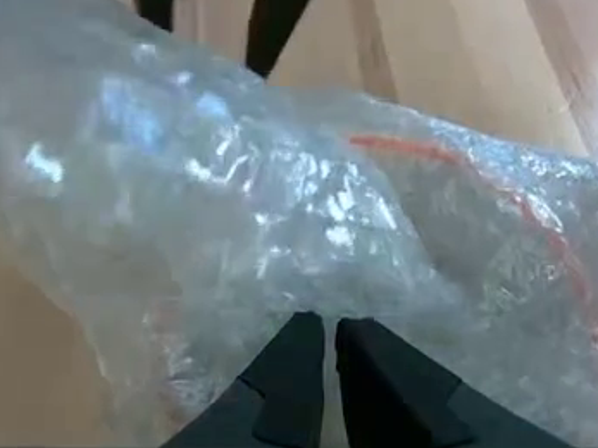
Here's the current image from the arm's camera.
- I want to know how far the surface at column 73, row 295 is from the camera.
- ~0.141m
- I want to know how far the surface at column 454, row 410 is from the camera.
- ~0.066m
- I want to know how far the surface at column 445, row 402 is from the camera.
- ~0.068m
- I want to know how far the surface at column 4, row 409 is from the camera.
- ~0.131m
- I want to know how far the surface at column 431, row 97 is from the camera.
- ~0.205m
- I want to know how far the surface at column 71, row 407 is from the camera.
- ~0.134m
